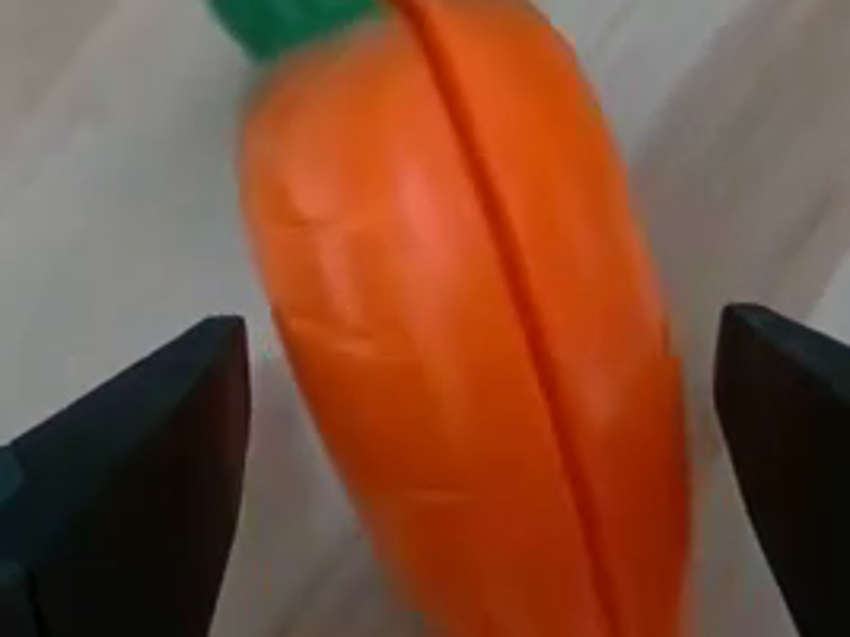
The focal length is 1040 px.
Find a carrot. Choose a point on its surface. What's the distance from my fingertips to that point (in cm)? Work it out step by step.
Where the fingertips would meet: pixel (477, 357), depth ≈ 11.0 cm
Carrot: pixel (453, 310), depth ≈ 8.4 cm
Ahead = object depth - fingertip depth = 8.4 - 11.0 = -2.6 cm
Right of the fingertips ≈ -0.4 cm
Down from the fingertips ≈ -0.8 cm
Total distance = sqrt(ahead^2 + right^2 + down^2) = sqrt((-2.6)^2 + (-0.4)^2 + (-0.8)^2) = 2.7 cm
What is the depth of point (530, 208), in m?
0.086
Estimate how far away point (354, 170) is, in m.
0.088
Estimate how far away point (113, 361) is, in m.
0.123
